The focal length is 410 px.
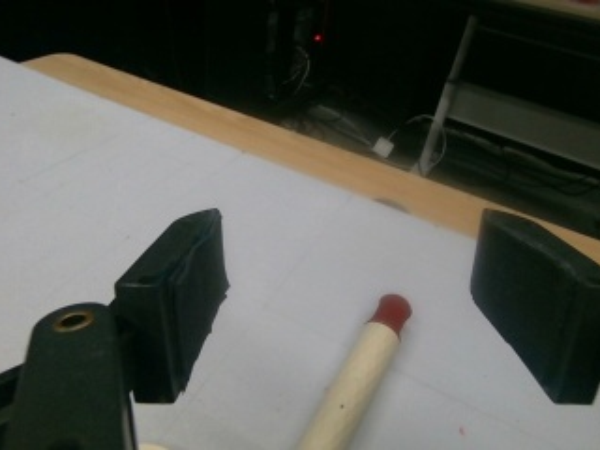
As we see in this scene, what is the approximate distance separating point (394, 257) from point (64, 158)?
304 millimetres

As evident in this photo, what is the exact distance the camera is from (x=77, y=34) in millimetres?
1204

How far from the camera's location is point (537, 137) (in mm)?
1400

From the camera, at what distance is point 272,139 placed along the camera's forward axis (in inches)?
18.36

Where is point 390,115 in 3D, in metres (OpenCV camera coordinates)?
(0.400, -0.481, 1.772)

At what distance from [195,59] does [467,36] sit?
916mm

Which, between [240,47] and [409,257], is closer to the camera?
[409,257]

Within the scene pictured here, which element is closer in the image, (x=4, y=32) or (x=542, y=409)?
(x=542, y=409)

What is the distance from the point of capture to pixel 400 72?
5.394ft

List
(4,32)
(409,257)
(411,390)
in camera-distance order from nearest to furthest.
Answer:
(411,390), (409,257), (4,32)

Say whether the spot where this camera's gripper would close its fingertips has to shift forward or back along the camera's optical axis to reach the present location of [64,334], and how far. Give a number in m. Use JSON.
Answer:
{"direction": "back", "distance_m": 0.047}

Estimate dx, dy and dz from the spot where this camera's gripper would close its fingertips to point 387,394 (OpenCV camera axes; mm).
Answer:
(36, 88, 117)

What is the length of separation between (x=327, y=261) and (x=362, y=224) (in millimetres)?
56

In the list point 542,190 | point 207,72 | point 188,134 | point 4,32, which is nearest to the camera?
point 188,134

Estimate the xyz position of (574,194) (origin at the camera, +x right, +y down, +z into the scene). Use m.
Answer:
(1.149, -0.129, 1.648)

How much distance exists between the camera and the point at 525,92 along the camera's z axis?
136.0 cm

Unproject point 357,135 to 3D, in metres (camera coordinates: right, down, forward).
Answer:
(0.260, -0.402, 1.832)

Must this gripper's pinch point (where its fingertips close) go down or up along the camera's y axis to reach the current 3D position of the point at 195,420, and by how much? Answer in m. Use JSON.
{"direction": "down", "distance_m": 0.092}

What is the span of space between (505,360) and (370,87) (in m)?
1.70

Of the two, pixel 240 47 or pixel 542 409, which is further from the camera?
pixel 240 47

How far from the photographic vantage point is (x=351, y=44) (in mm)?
1764

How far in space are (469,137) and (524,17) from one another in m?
0.98

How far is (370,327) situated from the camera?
0.24 meters

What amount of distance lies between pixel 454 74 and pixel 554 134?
40.0 cm

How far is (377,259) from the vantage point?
310 mm

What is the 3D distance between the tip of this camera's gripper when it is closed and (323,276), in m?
0.18

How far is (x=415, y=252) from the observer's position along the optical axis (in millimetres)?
320
